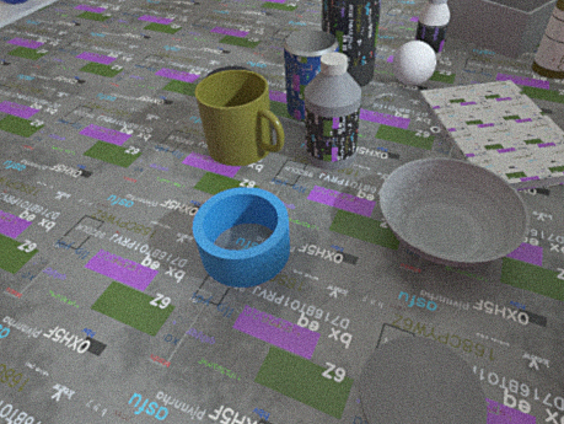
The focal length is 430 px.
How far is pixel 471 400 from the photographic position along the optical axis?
34.3cm

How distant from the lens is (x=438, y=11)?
66.3 cm

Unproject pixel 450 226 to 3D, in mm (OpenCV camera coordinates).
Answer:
(187, 16, 466)

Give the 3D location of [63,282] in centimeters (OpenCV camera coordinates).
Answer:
(-22.6, 7.2, 45.2)

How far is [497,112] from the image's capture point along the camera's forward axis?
586 millimetres

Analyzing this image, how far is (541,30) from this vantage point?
0.720 metres

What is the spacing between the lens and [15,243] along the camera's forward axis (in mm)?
491

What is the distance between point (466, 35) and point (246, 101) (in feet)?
1.512

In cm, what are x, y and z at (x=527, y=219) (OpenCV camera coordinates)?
(24.3, 0.7, 41.1)

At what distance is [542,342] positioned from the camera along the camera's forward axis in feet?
1.232

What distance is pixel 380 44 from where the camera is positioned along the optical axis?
0.774m

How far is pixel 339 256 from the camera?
0.453 m

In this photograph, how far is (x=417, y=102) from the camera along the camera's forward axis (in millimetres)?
640
